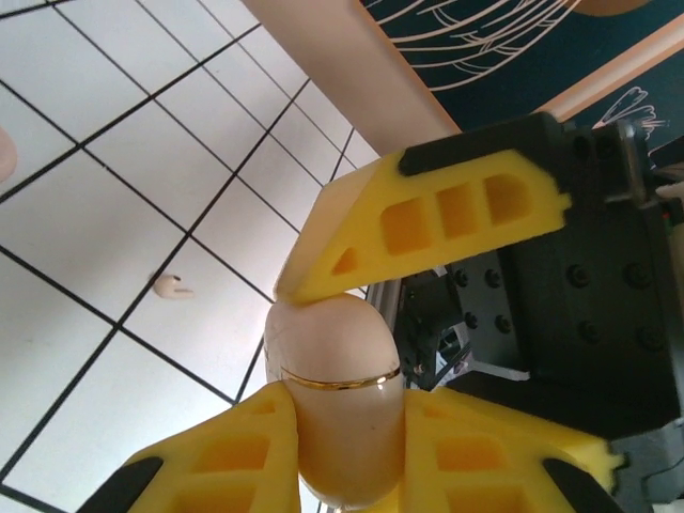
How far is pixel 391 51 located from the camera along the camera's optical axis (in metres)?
0.653

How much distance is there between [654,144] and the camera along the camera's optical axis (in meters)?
0.655

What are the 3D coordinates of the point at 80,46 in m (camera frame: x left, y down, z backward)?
(0.218, -0.178, -0.351)

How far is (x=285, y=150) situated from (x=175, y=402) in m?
0.322

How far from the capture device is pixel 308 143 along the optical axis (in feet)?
1.800

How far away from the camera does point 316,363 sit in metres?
0.079

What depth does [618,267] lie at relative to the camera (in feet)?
0.344

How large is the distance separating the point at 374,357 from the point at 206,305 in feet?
0.900

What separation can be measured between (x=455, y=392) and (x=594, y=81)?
2.179 feet

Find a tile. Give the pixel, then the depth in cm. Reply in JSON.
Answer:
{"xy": [96, 246], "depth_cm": 28.8}

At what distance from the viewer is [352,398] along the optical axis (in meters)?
0.078

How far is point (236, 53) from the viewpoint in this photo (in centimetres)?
52.1

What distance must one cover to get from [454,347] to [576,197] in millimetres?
518

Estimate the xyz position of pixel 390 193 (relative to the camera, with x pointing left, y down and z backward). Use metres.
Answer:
(-0.011, -0.014, -0.089)

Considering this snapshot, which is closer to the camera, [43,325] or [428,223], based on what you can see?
[428,223]

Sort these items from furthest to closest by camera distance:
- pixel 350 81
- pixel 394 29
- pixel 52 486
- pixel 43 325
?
pixel 350 81
pixel 394 29
pixel 43 325
pixel 52 486

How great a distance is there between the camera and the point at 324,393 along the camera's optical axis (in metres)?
0.078

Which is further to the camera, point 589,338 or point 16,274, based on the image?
point 16,274
